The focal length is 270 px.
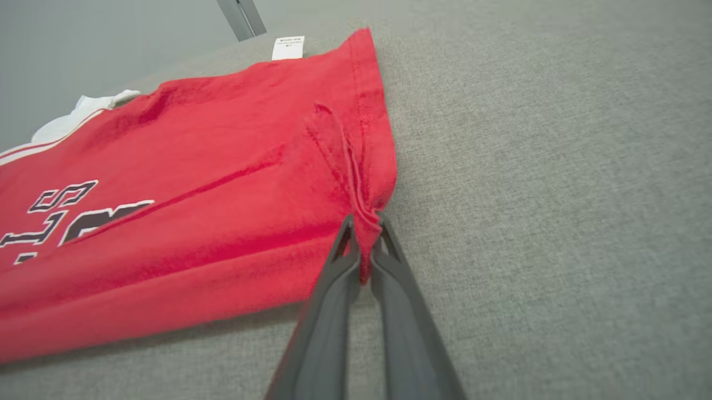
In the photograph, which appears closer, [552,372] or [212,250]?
[552,372]

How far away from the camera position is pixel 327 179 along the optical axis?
0.434ft

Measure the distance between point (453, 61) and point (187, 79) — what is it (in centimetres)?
21.2

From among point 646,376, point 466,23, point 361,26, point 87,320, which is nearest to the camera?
point 646,376

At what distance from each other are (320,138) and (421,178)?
2.24 inches

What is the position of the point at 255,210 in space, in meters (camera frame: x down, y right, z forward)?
(0.006, -0.049, 0.135)

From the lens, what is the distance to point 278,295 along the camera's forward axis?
4.48 inches

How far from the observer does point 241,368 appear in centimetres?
11.1

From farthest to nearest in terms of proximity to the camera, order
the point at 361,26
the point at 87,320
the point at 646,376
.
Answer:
the point at 361,26
the point at 87,320
the point at 646,376

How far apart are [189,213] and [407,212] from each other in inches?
4.57

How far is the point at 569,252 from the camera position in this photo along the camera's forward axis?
0.109 m

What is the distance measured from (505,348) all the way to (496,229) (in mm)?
47

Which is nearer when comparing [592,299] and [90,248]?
[592,299]

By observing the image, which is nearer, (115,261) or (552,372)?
(552,372)

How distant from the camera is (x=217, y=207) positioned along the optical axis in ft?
0.476

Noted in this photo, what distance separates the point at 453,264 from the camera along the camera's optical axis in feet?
0.382

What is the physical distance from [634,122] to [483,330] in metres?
0.134

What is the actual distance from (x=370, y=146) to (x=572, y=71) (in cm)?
13.9

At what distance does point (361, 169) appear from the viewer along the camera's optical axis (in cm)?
13.3

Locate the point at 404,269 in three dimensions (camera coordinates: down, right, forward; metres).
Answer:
(0.019, 0.013, 0.075)

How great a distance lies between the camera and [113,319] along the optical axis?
0.119 m

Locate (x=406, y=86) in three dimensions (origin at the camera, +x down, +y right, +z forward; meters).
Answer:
(-0.077, 0.035, 0.187)

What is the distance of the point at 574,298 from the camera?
0.101m
